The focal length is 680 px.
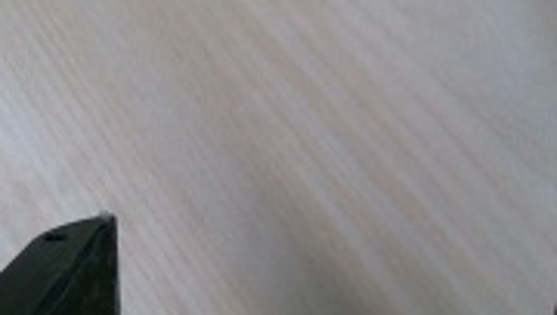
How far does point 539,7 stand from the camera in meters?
0.149

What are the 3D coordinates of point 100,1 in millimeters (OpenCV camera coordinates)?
(-41, -36, 159)

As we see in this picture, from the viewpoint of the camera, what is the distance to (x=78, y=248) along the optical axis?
0.271 ft

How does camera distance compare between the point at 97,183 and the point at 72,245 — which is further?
the point at 97,183

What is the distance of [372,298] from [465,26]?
62 millimetres

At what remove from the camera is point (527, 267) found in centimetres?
13.8

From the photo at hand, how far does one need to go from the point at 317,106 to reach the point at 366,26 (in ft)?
0.069

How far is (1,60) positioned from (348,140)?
8.3 cm

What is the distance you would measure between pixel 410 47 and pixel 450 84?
0.012 m

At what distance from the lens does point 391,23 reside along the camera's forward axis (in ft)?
0.496

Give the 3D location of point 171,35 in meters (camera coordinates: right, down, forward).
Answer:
(-0.024, -0.028, 0.156)

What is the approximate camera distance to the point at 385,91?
148 millimetres

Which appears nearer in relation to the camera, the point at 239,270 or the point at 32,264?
the point at 32,264

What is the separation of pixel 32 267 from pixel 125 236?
0.071 meters

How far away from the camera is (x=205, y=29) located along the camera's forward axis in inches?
6.11

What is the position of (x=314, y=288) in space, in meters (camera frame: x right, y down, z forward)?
(0.008, 0.028, 0.142)

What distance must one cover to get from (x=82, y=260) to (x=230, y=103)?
0.249 ft

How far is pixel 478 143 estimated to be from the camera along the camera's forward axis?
144 millimetres

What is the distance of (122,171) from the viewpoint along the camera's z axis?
0.151 metres

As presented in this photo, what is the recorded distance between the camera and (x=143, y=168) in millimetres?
151

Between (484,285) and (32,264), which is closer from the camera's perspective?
(32,264)
